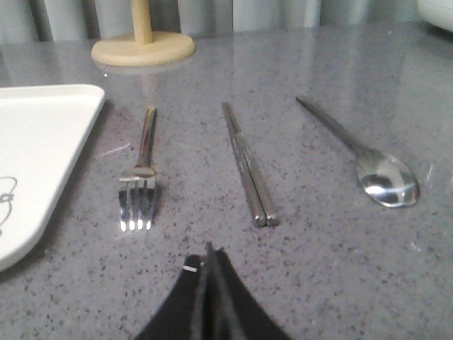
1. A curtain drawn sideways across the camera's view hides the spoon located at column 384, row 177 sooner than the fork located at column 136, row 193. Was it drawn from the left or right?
right
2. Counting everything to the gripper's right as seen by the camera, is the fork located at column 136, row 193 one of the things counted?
no
